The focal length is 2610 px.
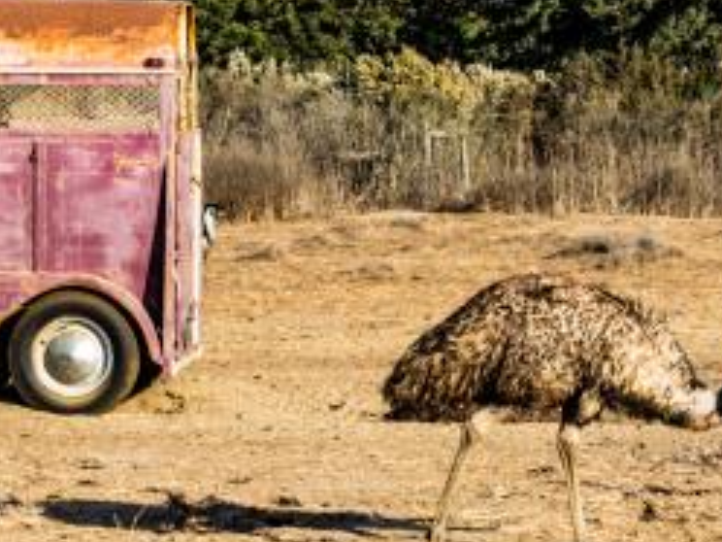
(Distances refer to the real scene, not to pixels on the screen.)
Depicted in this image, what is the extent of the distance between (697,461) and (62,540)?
4.05 metres

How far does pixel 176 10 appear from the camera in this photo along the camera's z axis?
1631cm

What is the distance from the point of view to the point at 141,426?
1597cm

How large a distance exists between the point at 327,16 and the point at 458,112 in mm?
15502

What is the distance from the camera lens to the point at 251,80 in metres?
35.9

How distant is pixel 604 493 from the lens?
13.0m

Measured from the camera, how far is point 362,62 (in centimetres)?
3812

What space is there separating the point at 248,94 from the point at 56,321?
17.4 meters

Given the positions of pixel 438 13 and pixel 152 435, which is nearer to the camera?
pixel 152 435

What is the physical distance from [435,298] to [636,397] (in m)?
11.8

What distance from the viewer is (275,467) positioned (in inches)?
558

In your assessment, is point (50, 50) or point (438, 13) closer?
point (50, 50)

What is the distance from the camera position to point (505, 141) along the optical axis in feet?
100

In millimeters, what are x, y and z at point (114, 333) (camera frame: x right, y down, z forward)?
(-1538, 393, 16273)

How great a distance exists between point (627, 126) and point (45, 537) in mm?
19519

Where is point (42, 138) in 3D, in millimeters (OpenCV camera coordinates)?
(-1988, -827, 16191)

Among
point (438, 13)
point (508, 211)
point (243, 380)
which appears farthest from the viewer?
point (438, 13)

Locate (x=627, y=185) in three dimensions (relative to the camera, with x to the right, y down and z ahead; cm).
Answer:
(291, -94, 2876)

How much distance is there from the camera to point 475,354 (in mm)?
10880

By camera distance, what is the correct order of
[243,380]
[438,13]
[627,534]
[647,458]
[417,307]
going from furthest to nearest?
[438,13], [417,307], [243,380], [647,458], [627,534]

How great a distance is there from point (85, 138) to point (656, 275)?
8672mm

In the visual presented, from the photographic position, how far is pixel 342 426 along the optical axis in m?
16.0

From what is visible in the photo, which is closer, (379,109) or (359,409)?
(359,409)
